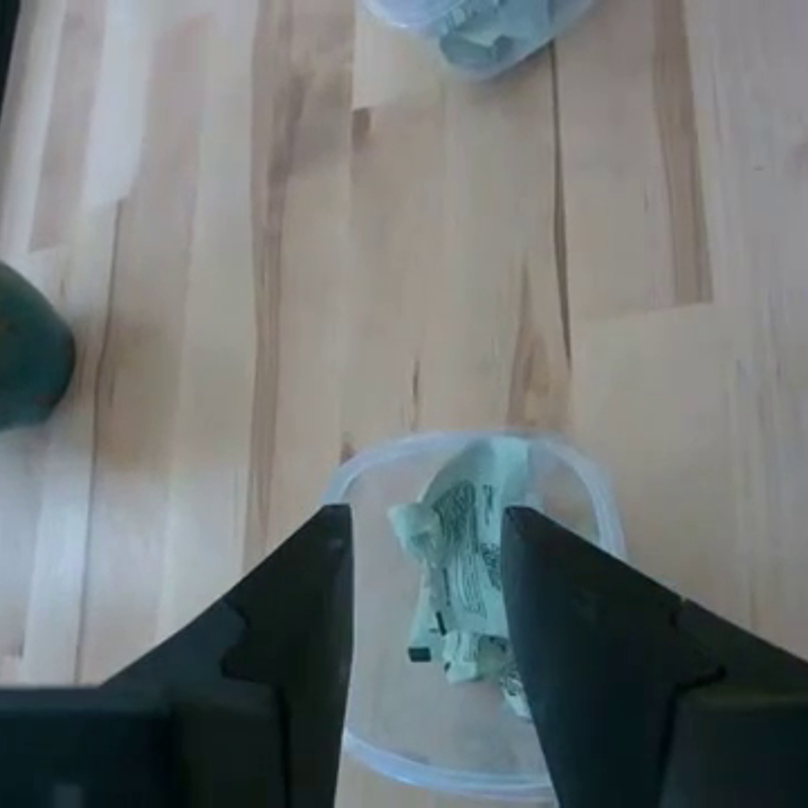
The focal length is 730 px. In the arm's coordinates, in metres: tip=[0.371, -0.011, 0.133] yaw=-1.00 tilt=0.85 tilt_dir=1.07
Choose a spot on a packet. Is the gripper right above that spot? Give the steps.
Packet: pixel (467, 551)
Spot straight below the gripper: (606, 610)
Offset right in the picture ≈ -0.032 m
Offset up in the picture ≈ 0.016 m
Picture right, in the arm's axes = (cos(yaw), sin(yaw)) = (cos(-1.00), sin(-1.00)) = (0.540, -0.841)
Picture up, in the arm's axes = (-sin(yaw), cos(yaw)) = (0.841, 0.540)
Move = offset right * picture right + offset up * picture up = -0.032 * (0.540, -0.841) + 0.016 * (0.841, 0.540) = (-0.004, 0.036) m
New position = tip + move = (0.371, -0.011) + (-0.004, 0.036) = (0.367, 0.025) m
Distance to move = sqrt((-0.004)^2 + 0.036^2) = 0.036 m
Lined up (within 0.02 m)? 0.036 >= 0.02, so no
